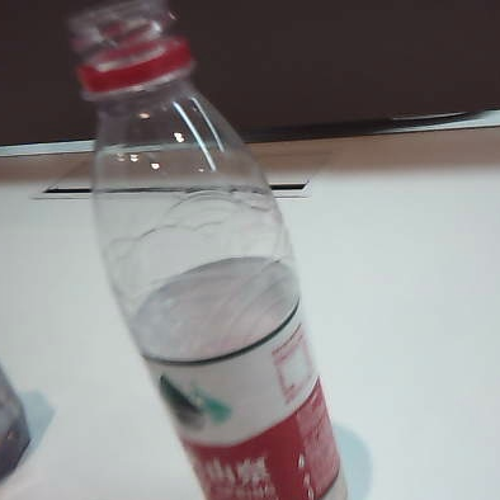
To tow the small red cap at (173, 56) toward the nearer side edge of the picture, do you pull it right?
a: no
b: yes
a
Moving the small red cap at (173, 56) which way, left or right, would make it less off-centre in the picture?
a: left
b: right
b
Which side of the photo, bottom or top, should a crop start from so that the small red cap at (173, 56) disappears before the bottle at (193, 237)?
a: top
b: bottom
a
